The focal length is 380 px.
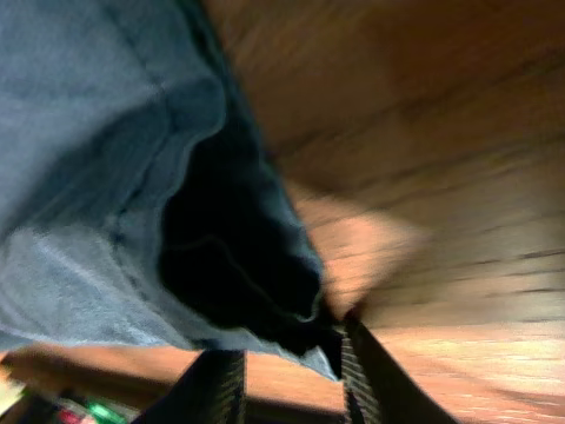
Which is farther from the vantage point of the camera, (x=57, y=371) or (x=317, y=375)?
(x=57, y=371)

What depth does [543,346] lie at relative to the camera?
0.229 ft

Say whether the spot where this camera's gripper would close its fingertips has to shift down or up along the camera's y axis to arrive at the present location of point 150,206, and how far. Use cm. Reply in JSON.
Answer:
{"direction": "up", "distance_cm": 3.5}

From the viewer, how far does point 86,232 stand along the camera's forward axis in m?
0.08

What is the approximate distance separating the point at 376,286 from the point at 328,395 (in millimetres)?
86

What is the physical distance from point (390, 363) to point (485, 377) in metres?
0.03

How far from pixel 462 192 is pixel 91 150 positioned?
0.07 meters

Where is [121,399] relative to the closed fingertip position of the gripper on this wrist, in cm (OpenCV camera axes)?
(-12.4, 10.7, 19.6)

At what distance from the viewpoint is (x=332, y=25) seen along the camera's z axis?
0.140 feet

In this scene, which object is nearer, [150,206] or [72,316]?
[150,206]

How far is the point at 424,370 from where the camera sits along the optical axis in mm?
95

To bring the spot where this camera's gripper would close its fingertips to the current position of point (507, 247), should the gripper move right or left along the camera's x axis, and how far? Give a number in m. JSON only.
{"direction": "right", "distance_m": 0.031}

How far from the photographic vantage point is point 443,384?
0.10 m

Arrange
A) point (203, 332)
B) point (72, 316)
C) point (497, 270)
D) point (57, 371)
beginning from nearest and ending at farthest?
point (497, 270) → point (203, 332) → point (72, 316) → point (57, 371)

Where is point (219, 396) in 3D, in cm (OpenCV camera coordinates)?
(-1.0, 3.0, 6.3)

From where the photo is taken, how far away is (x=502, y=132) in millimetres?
44

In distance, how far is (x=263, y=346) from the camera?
8.5 cm

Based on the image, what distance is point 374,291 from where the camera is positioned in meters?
0.08

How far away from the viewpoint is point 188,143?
6.1 cm

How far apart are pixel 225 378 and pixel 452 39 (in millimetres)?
62

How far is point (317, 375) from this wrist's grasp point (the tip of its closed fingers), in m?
0.04

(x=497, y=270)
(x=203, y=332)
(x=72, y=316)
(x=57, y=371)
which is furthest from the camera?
(x=57, y=371)

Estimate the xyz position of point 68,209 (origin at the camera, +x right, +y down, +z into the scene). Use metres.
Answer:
(-0.047, -0.001, 0.085)

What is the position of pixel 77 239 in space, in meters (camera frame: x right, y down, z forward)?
(-0.044, 0.006, 0.082)

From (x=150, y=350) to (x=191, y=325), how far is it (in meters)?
0.14

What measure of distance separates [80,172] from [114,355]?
211mm
